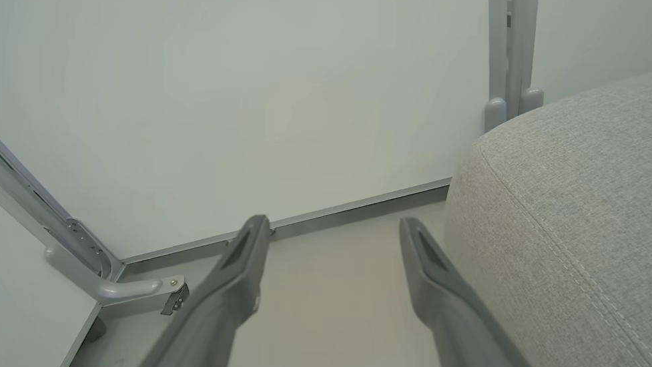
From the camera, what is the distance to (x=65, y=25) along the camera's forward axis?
20.39 inches

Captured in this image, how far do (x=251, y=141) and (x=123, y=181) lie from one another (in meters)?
0.303

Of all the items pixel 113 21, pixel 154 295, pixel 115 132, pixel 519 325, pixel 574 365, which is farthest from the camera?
pixel 154 295

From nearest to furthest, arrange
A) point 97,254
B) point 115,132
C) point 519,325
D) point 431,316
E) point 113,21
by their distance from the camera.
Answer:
1. point 431,316
2. point 519,325
3. point 113,21
4. point 115,132
5. point 97,254

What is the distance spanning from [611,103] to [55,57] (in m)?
0.786

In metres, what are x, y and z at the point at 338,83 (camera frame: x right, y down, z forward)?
(0.022, -0.179, 0.595)

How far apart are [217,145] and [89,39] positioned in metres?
0.269

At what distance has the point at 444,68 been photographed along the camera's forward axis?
23.12 inches

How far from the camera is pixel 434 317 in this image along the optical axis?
7.8 cm

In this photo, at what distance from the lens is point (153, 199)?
72.3cm

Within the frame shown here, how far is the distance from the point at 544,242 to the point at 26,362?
802 millimetres

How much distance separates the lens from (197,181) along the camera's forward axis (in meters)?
0.701

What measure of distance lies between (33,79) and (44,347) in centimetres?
49.2

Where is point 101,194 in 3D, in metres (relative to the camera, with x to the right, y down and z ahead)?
(-0.497, 0.025, 0.709)

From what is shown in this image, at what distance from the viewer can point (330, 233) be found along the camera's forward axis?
79.8 cm

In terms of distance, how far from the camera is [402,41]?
560 millimetres

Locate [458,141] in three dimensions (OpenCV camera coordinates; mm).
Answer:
(267, -85, 668)

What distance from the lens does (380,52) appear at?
0.569m

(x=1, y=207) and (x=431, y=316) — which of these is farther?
(x=1, y=207)

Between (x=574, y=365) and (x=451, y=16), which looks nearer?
(x=574, y=365)

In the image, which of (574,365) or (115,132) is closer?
(574,365)

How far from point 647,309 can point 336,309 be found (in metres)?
0.500

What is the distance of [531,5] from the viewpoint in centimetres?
53.5
